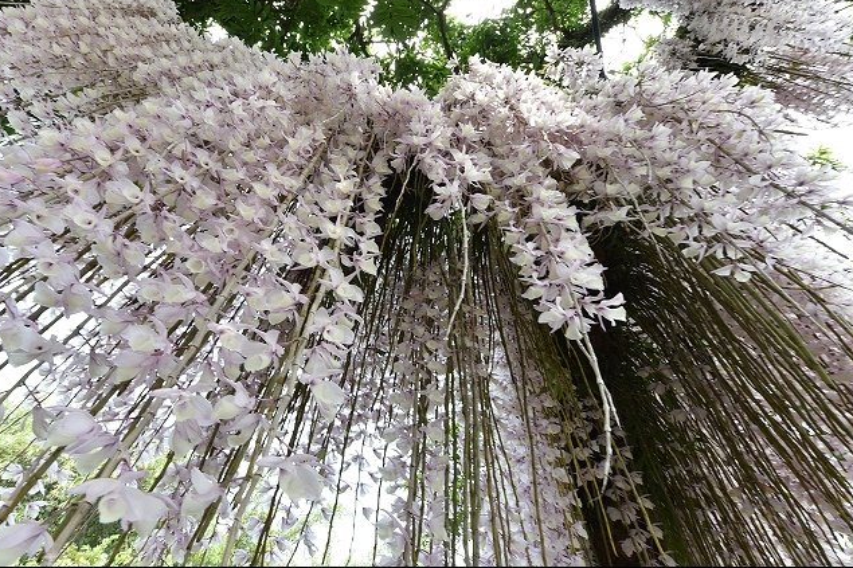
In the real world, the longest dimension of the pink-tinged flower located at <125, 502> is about fifty millimetres.
